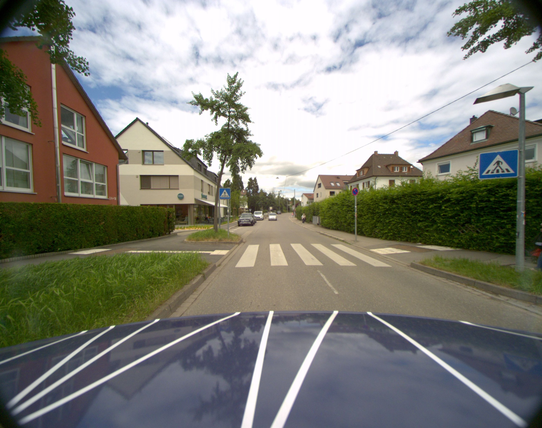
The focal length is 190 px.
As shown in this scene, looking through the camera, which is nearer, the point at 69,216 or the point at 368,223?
the point at 69,216

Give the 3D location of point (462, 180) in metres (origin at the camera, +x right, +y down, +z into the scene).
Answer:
(7.44, -1.39, 7.44)

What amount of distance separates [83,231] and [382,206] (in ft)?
44.4

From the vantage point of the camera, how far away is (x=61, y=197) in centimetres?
991

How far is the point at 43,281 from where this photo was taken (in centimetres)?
373

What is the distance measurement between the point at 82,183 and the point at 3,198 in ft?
12.6

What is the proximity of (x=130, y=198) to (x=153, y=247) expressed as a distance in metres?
18.0

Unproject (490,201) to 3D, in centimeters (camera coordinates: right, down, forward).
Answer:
(722, -47, 629)

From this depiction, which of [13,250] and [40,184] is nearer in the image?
[13,250]

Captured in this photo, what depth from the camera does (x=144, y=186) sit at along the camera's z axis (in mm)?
22920

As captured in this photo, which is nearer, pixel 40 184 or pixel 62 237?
pixel 62 237

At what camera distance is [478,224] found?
6.74m

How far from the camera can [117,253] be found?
7.78 metres

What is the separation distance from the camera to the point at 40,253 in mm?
6418

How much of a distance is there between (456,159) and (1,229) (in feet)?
104

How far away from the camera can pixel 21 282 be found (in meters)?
3.69

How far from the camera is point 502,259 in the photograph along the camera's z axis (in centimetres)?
611

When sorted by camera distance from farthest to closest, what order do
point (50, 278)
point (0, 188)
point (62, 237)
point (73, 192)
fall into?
point (73, 192) > point (0, 188) > point (62, 237) > point (50, 278)

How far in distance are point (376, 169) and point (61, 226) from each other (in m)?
38.9

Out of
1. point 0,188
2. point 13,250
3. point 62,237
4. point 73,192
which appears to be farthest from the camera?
point 73,192

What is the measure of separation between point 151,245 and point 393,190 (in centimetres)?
1320

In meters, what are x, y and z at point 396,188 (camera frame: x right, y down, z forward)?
(6.70, -1.47, 10.20)

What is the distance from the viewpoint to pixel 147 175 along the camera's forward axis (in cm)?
2287
